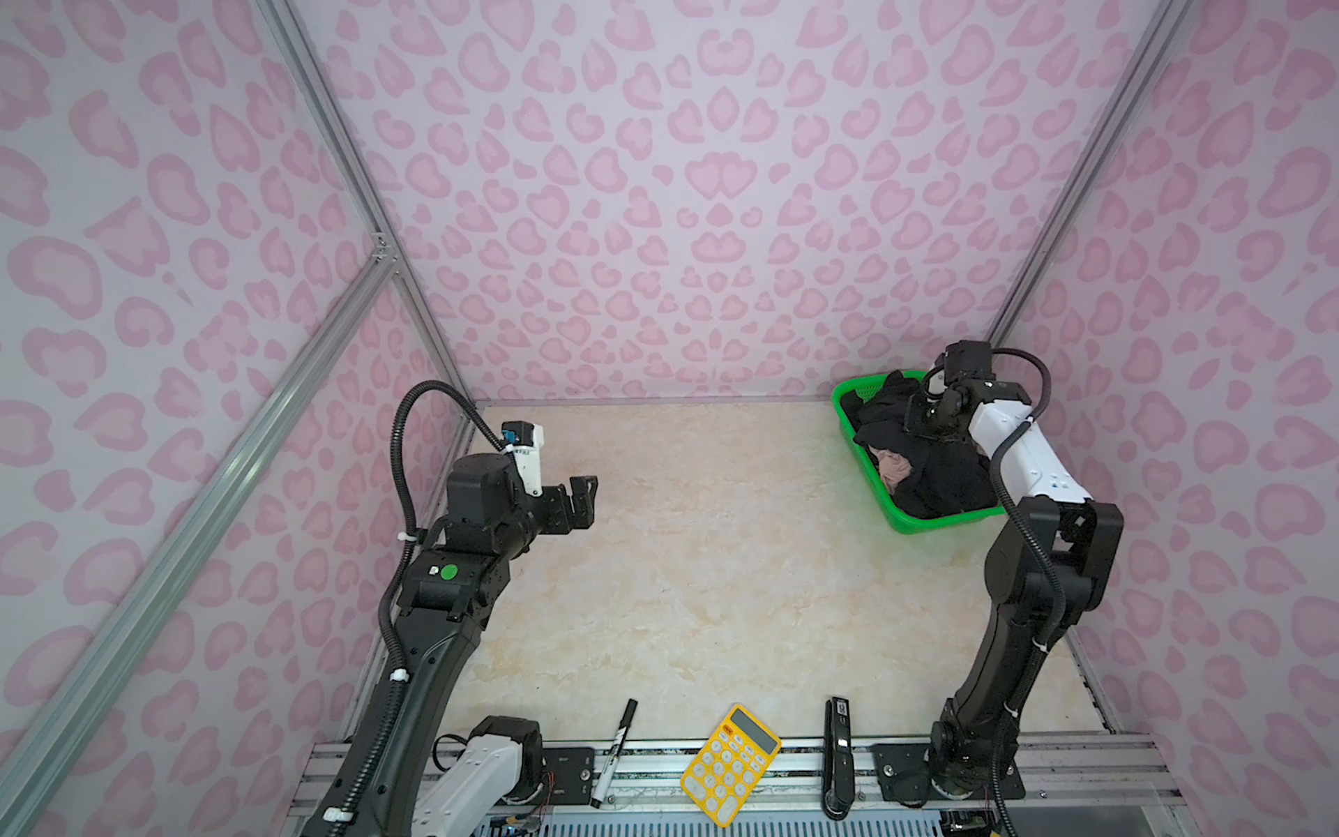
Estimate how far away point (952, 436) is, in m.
0.865
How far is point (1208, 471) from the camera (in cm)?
69.6
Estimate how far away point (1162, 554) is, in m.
0.763
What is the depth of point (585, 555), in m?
0.983
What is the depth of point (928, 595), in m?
0.926
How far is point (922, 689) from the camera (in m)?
0.827
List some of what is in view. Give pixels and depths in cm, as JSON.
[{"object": "green plastic laundry basket", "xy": [865, 388], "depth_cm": 114.3}]
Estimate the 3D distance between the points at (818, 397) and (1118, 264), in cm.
59.5
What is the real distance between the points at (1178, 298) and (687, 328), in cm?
79.3
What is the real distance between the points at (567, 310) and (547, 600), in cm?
57.7
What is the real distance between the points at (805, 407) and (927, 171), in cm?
52.3
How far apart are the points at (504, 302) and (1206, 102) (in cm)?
113.3
